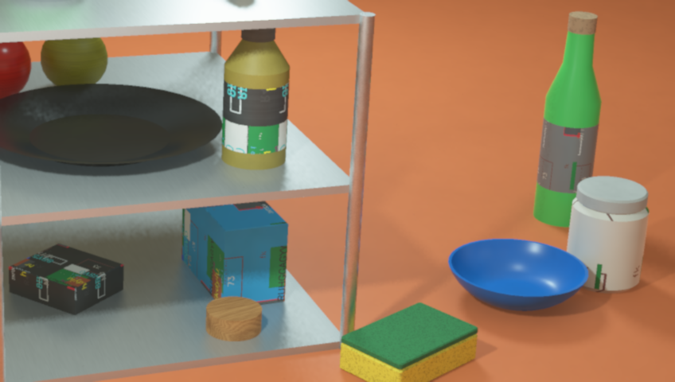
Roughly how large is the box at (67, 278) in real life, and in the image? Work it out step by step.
True span ≈ 9.4 cm
Opposite edges: (17, 262), (113, 294)
Span in the image = √((113 - 17)² + (294 - 262)²) = 101 px
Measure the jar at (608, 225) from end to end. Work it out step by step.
True span ≈ 11.7 cm
Opposite edges: (600, 292), (614, 177)
Span in the image = √((614 - 600)² + (292 - 177)²) = 116 px
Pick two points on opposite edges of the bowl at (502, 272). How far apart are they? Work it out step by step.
True span ≈ 13.1 cm
Opposite edges: (450, 267), (584, 282)
Span in the image = √((584 - 450)² + (282 - 267)²) = 135 px
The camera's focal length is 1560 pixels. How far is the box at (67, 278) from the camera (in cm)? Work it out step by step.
Depth = focal length × true span / span in the image = 1560 × 9.4 / 101 = 145.2 cm
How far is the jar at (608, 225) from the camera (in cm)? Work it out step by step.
Depth = focal length × true span / span in the image = 1560 × 11.7 / 116 = 157.3 cm
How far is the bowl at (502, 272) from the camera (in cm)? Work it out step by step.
Depth = focal length × true span / span in the image = 1560 × 13.1 / 135 = 151.4 cm
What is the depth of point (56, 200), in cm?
128.0
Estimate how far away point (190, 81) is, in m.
1.598
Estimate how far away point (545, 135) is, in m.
1.689
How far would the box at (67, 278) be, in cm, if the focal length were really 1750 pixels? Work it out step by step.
Depth = focal length × true span / span in the image = 1750 × 9.4 / 101 = 162.9 cm
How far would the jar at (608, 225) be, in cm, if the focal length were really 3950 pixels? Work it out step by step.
Depth = focal length × true span / span in the image = 3950 × 11.7 / 116 = 398.4 cm
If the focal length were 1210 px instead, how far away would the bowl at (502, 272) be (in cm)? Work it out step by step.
Depth = focal length × true span / span in the image = 1210 × 13.1 / 135 = 117.4 cm
